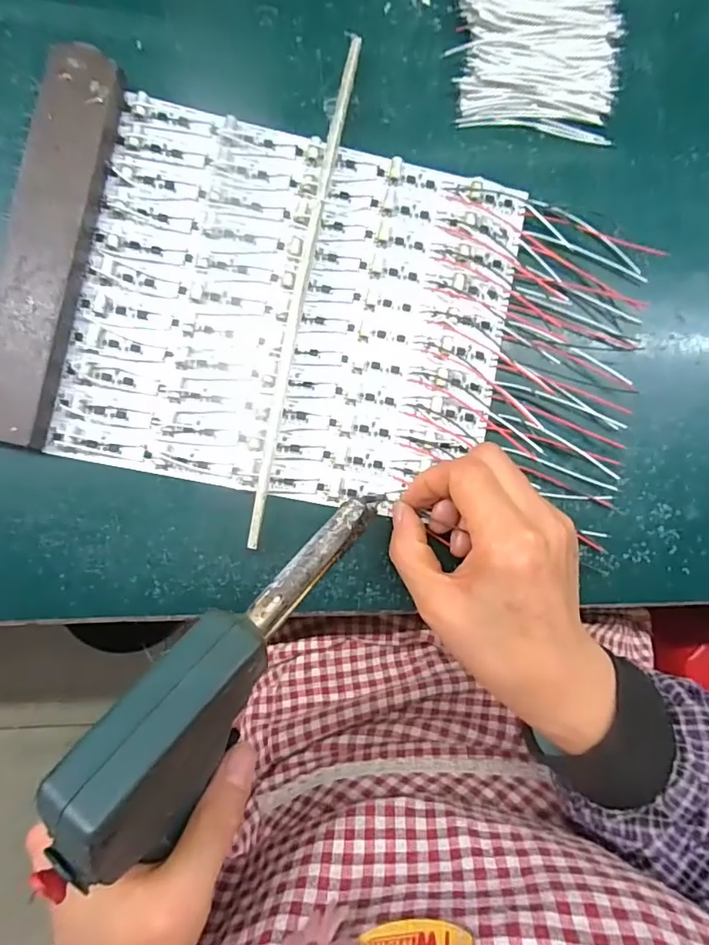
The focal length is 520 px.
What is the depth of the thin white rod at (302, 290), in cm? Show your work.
Edges: (355, 34), (249, 547)
Actual span: about 28.2 cm
Span in pixels = sqrt((355 - 249)^2 + (547 - 34)^2) = 524 px
Distance = focal length * actual span / span in pixels = 520 * 28.2 / 524 = 28.0 cm
